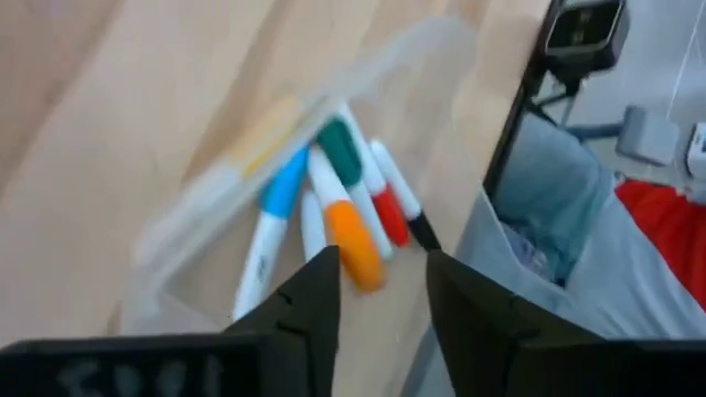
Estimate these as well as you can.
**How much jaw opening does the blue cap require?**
That'd be about 1.1 cm.

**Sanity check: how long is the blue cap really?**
around 2.8 cm

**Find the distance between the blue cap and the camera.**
Approximately 15.0 cm.

